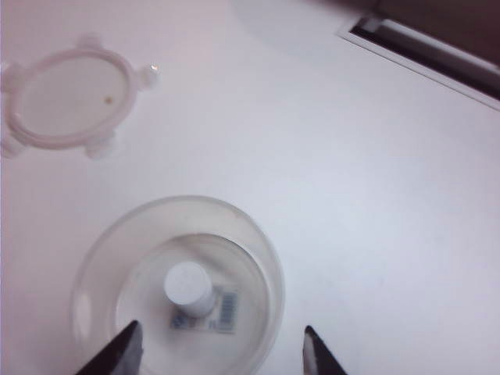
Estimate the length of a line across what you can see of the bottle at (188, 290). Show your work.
Physical size ≈ 3.1 cm
Edge pixels: (175, 304), (206, 273)
Apparent size = √((206 − 175)² + (304 − 273)²) = 44 px
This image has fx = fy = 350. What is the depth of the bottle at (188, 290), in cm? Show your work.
Distance = focal length × physical size ÷ apparent size = 350 × 3.1 ÷ 44 = 24.7 cm
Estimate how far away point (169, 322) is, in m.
0.32
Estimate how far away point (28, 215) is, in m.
0.37
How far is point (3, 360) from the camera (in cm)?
30.6
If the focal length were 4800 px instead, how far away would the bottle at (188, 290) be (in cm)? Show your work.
Distance = focal length × physical size ÷ apparent size = 4800 × 3.1 ÷ 44 = 338.2 cm
